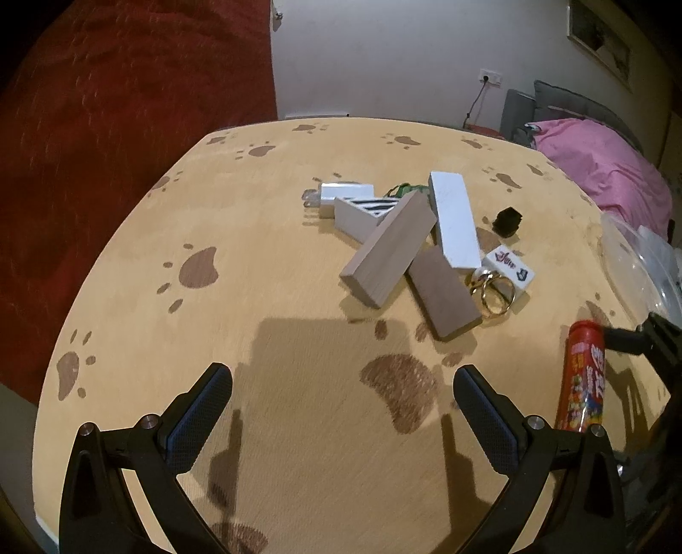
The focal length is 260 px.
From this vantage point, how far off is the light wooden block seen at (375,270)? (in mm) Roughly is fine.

156 millimetres

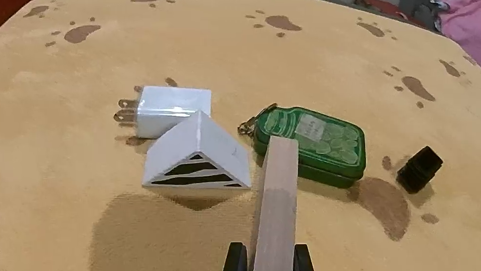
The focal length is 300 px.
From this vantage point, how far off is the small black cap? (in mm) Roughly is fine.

171 millimetres

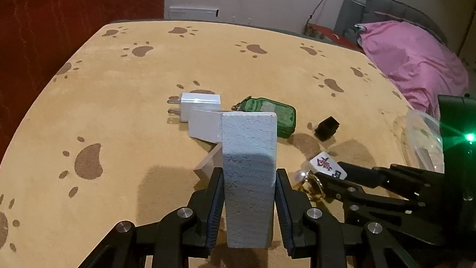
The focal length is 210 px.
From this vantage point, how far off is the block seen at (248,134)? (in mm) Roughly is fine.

110 millimetres

